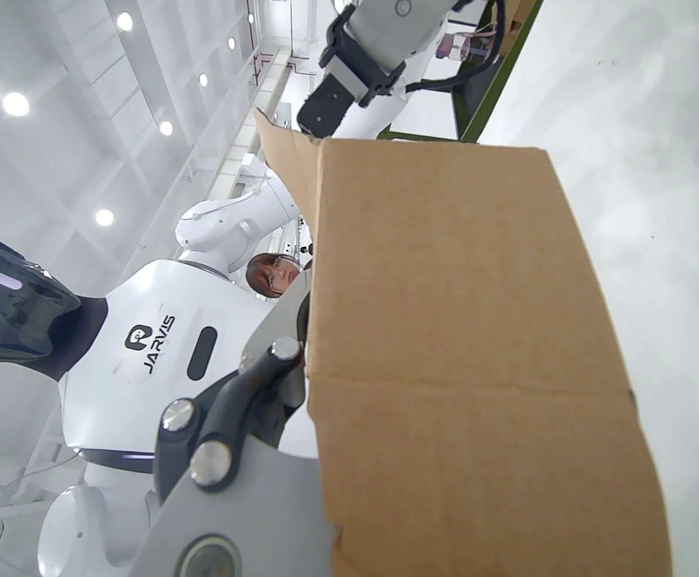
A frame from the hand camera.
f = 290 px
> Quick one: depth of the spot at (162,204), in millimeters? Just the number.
4437
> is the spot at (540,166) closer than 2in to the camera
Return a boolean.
False
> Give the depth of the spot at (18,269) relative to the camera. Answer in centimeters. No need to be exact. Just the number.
32
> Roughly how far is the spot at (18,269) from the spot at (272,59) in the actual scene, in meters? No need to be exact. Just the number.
7.74
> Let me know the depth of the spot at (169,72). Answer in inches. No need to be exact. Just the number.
156
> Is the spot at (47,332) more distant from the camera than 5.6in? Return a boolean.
True
